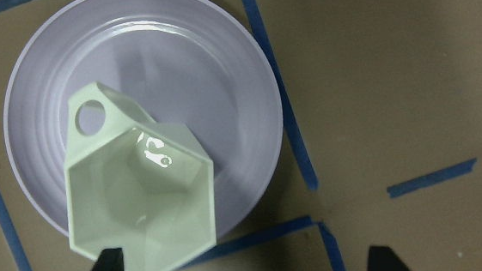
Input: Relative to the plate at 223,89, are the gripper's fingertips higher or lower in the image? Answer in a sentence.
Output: The gripper's fingertips are lower in the image.
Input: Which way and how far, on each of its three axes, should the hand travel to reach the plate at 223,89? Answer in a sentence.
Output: Along the gripper's own axes, the plate at 223,89 is offset from the fingertips by 0.7 cm left, 5.7 cm up and 14.7 cm forward.
